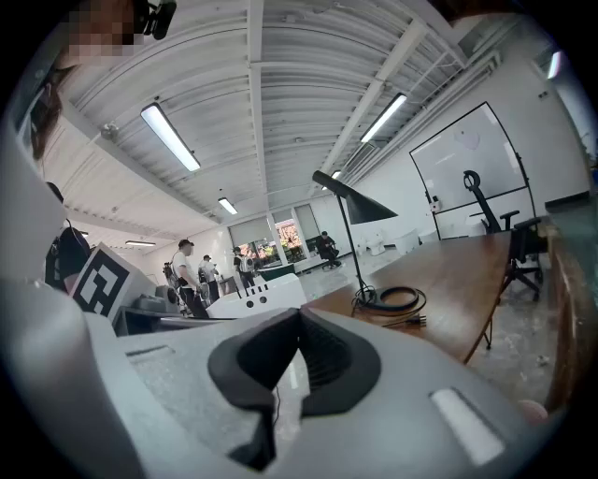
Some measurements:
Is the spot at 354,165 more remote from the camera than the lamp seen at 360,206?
yes
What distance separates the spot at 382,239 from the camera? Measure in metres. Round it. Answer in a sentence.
Looking through the camera, the spot at 382,239 is about 4.09 metres away.
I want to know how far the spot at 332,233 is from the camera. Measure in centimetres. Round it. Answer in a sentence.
The camera is separated from the spot at 332,233 by 486 centimetres.
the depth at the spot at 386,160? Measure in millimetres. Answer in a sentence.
The spot at 386,160 is at a depth of 3225 millimetres.
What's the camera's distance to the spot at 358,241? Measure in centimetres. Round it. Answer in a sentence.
The camera sees the spot at 358,241 at a depth of 510 centimetres.
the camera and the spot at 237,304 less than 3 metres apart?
yes
